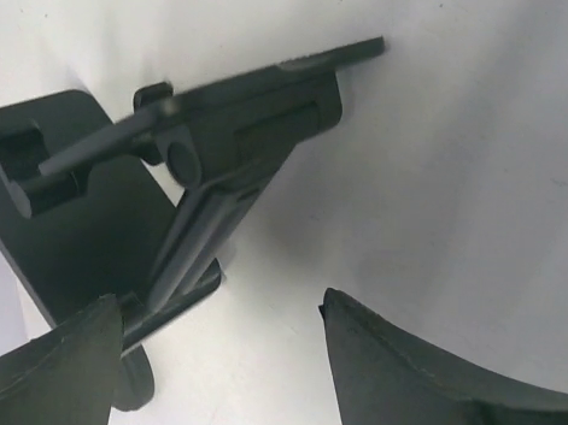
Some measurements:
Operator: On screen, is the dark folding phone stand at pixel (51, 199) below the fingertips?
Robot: No
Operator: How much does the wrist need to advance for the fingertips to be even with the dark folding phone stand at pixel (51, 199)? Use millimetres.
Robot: About 20mm
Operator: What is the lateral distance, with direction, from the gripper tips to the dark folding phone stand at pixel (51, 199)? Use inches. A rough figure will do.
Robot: Left 2in
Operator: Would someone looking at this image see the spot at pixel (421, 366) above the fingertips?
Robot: No
